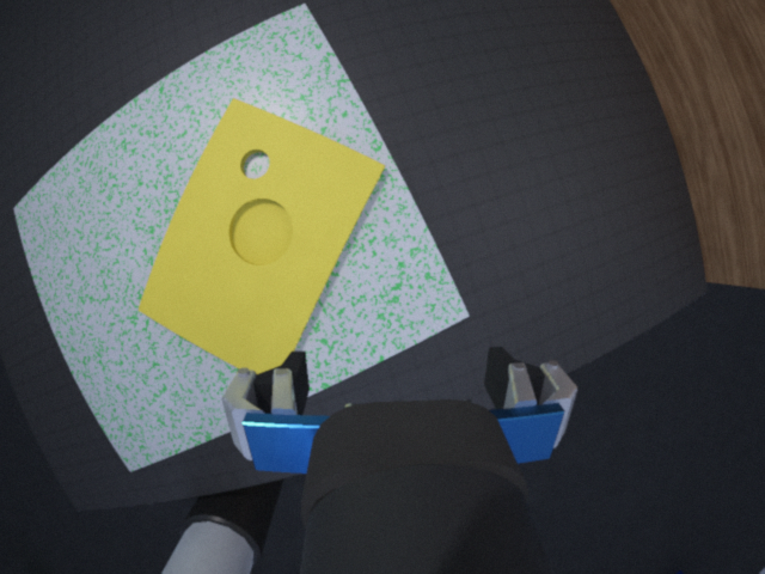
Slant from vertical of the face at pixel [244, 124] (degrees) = 90
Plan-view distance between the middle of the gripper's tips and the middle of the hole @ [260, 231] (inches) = 5
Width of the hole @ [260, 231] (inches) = 2
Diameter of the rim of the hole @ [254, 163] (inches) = 1
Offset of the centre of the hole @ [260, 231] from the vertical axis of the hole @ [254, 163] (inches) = 2
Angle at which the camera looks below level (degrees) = 83
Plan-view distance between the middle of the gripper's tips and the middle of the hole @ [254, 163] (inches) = 6
